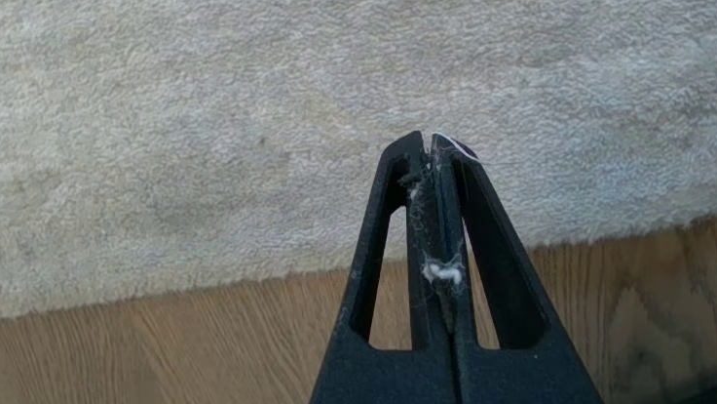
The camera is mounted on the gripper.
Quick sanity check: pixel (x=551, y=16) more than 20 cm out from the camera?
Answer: yes
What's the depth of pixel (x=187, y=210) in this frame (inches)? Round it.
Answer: around 19 in
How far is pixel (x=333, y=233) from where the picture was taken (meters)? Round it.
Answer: around 0.48 m
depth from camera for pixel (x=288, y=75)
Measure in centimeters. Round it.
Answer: around 43 cm
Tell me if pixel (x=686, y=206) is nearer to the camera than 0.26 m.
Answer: no
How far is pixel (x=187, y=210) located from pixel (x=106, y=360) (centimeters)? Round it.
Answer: around 18 cm
